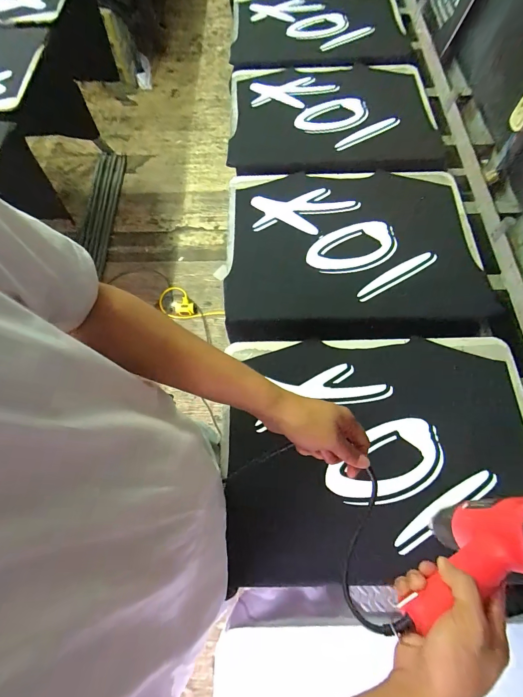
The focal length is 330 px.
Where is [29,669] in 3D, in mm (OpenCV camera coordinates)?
(-99, 138, 143)

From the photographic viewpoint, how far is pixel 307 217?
0.785 meters

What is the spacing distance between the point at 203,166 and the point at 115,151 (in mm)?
559

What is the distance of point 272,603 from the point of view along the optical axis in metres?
0.569

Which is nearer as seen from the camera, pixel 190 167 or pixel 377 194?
pixel 377 194

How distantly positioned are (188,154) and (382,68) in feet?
4.244

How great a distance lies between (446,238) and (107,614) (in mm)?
848

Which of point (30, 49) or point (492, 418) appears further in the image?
point (30, 49)

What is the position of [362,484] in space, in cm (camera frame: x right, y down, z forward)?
(16.9, 22.9, 55.8)

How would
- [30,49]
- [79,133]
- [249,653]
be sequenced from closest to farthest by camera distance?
[249,653] < [30,49] < [79,133]

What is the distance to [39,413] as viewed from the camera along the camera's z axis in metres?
0.187

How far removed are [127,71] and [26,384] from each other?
109.50 inches

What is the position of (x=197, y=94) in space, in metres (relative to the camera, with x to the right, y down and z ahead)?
(-0.406, -1.600, 2.099)

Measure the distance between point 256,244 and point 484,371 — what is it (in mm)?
533

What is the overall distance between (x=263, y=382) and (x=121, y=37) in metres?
2.633

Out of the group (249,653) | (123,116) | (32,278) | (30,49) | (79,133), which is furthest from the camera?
(123,116)

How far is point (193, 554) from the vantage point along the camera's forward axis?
0.897 feet

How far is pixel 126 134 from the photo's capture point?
2.016 meters

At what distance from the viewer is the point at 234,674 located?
45.4 centimetres

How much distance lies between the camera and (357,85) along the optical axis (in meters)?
0.963

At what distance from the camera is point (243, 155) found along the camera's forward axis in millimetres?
872

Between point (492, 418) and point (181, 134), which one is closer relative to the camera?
point (492, 418)

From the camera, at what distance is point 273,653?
1.543 feet
